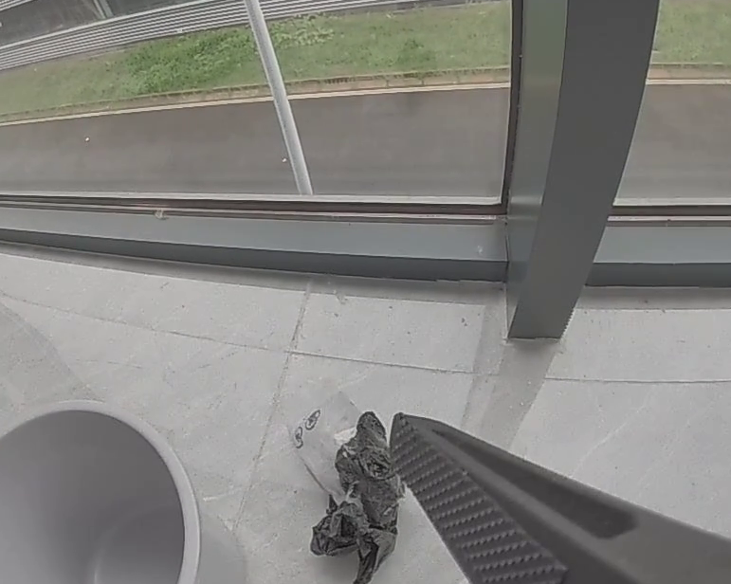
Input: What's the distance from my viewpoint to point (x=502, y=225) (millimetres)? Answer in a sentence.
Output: Point (x=502, y=225) sits about 657 mm away.
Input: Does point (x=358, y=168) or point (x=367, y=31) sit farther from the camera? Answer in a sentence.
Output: It's point (x=358, y=168).
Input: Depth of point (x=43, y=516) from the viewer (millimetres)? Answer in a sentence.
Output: The depth is 404 mm.
